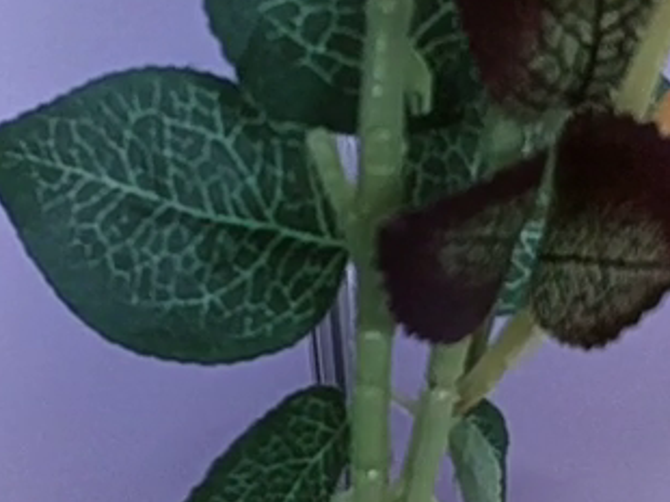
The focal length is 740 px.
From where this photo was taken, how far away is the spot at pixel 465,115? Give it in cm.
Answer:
Maybe 7.3 centimeters.
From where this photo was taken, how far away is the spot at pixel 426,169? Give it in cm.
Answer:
Maybe 7.5 centimeters.
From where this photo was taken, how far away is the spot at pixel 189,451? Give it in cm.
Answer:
Maybe 63.7 centimeters.
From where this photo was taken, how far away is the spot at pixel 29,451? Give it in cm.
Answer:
Maybe 57.0 centimeters.
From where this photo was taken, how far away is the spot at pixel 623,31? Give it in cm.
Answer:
Maybe 5.4 centimeters.
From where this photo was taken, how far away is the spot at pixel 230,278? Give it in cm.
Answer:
Maybe 8.4 centimeters.
